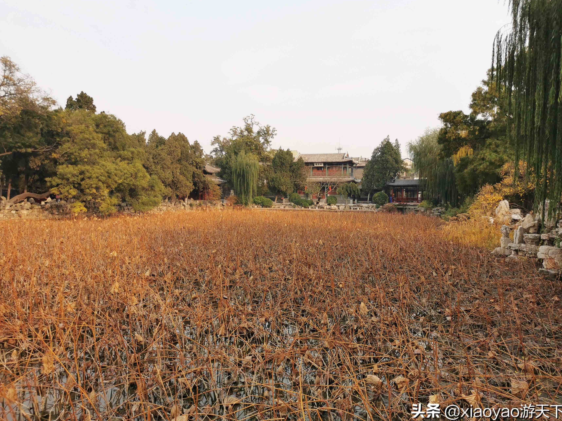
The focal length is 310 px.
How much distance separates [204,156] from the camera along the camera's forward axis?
27.1m

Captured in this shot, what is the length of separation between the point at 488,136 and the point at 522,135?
934 cm

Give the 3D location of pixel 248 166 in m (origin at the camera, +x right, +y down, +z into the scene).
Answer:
(-2.44, -3.32, 23.57)

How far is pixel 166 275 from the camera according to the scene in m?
4.64

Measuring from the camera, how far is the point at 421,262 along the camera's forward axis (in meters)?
5.90

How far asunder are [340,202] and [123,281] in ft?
84.9

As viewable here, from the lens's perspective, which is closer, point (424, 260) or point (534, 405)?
point (534, 405)

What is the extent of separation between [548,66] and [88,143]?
14.6 meters

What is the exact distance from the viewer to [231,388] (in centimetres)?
252

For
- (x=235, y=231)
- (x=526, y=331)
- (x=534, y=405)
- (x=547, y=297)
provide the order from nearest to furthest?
(x=534, y=405) < (x=526, y=331) < (x=547, y=297) < (x=235, y=231)

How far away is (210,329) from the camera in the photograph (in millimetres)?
3282

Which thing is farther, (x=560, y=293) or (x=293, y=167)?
(x=293, y=167)

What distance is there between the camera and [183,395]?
243 centimetres

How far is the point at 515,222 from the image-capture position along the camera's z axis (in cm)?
782

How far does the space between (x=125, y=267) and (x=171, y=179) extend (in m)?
15.0

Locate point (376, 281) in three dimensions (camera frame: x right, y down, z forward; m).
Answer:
(1.40, 1.04, 4.60)

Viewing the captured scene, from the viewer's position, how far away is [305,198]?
1069 inches

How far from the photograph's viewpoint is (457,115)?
1270 cm

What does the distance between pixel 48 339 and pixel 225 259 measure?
3.14 m

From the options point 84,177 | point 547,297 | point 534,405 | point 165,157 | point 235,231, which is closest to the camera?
point 534,405

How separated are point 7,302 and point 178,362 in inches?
91.6

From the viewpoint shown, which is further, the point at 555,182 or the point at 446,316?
the point at 555,182

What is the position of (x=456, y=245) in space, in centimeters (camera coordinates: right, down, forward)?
(413, 83, 743)
